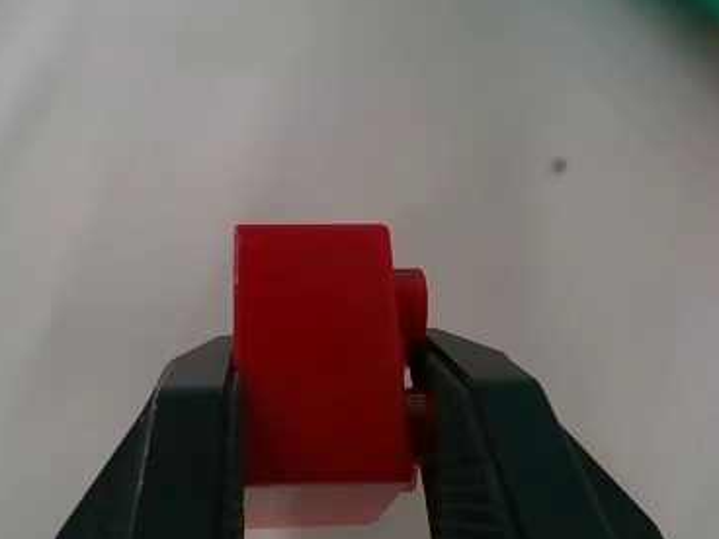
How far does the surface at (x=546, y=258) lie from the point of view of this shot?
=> around 5.5 inches
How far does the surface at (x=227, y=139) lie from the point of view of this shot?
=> around 6.1 inches
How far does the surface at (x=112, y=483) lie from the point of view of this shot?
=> around 2.6 inches
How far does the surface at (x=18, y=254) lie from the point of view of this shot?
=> around 5.6 inches
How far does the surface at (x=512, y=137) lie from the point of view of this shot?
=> around 6.0 inches
